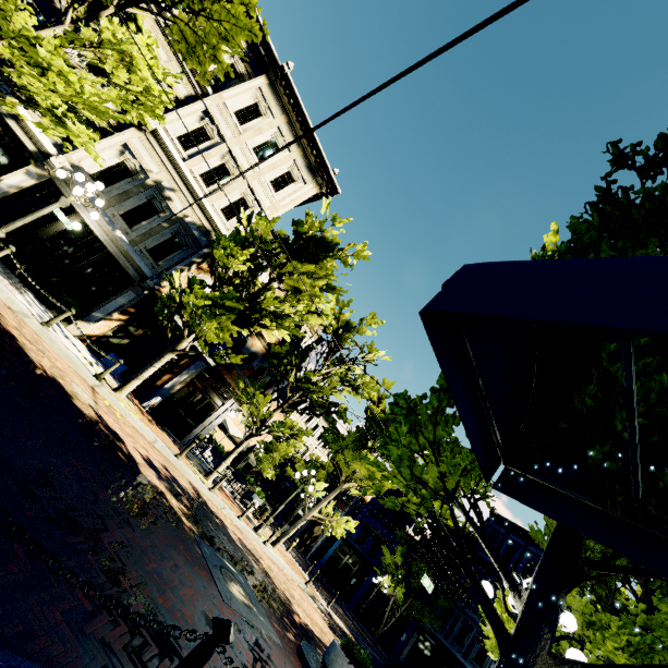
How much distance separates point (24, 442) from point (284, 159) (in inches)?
657

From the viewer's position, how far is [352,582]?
28842 mm

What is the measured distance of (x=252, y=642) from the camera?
576 centimetres

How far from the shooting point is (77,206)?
1305 cm

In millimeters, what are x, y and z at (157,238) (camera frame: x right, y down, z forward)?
(-7510, -4082, 14921)

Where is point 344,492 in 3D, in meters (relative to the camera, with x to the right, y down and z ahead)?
(1.23, 17.40, 38.28)

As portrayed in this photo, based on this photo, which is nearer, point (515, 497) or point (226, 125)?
point (515, 497)

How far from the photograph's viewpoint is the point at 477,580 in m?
3.35

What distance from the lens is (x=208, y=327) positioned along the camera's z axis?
37.4 ft

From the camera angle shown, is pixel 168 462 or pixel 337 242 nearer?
pixel 168 462

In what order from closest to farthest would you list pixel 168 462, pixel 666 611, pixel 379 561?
pixel 666 611 → pixel 168 462 → pixel 379 561

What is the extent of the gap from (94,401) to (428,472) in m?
8.90

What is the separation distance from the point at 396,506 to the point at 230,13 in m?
12.4

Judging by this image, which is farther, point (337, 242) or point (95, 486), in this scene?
point (337, 242)

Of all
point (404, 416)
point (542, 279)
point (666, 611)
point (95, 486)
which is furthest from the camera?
point (666, 611)

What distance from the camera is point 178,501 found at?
339 inches

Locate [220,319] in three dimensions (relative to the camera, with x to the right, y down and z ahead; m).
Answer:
(-3.74, -0.46, 11.55)

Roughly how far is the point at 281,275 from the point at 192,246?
5.02m

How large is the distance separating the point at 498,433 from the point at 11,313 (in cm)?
1102

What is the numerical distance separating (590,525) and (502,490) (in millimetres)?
632

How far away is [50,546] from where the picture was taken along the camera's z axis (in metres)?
3.27

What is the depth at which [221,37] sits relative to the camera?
9.90 metres

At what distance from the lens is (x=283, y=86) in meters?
16.9
